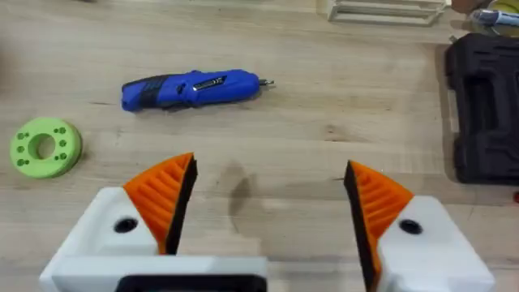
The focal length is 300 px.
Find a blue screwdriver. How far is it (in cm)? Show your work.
Pixel: (195, 88)
Edges: (122, 94), (273, 82)
Apparent span = sqrt((273 - 122)**2 + (94 - 82)**2) = 151 px
Real span ~ 22.9 cm
Depth = focal length * real span / apparent span = 300 * 22.9 / 151 = 45.5 cm
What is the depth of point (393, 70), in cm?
50.8
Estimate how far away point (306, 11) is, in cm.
52.4
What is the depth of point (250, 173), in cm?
45.6
